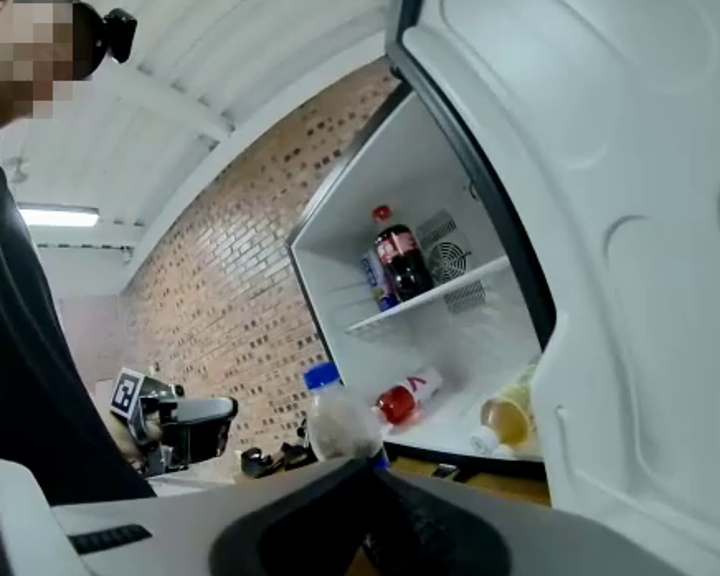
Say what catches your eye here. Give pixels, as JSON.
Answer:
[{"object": "bottle", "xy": [336, 411]}]

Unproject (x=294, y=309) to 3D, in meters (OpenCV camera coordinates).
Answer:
(-0.397, 0.124, 1.489)

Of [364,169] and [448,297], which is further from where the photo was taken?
[448,297]

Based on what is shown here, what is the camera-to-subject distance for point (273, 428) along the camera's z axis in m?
1.595

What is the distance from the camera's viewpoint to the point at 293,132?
150.4 centimetres

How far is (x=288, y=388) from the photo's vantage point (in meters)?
1.528

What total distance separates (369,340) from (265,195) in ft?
4.649

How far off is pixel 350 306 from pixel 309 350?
3.328 feet

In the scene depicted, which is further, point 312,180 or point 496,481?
point 312,180

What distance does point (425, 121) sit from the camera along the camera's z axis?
0.285 m

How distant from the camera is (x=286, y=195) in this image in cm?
150.7

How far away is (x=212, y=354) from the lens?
5.959 ft

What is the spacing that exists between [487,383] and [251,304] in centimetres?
154.5

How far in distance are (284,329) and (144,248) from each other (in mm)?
2042

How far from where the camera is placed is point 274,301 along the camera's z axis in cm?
154.6

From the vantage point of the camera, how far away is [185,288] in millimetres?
1924

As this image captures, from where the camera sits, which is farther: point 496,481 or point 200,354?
point 200,354

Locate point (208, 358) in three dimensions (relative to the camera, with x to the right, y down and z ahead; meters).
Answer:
(-1.262, 0.549, 1.835)
